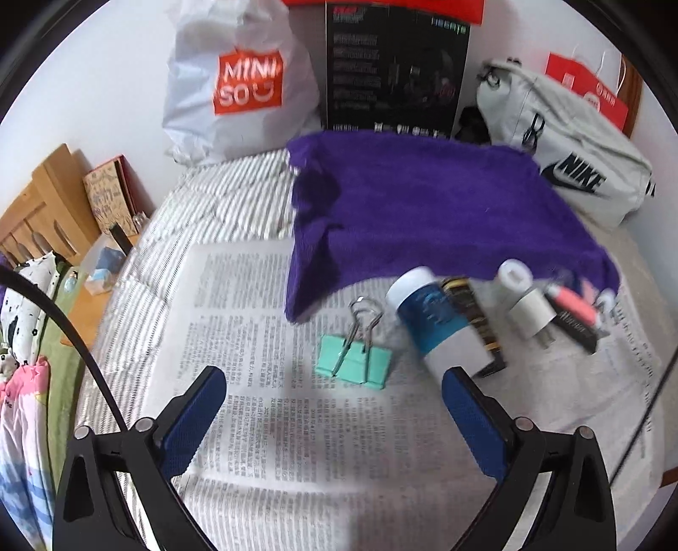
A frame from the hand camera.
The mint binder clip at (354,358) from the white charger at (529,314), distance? 13.4 cm.
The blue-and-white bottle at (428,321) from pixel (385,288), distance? 5.7 cm.
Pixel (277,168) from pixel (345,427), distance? 30.7 cm.
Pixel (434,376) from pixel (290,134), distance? 35.0 cm.
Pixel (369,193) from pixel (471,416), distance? 23.3 cm.
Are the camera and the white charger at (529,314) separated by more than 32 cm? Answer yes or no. No.
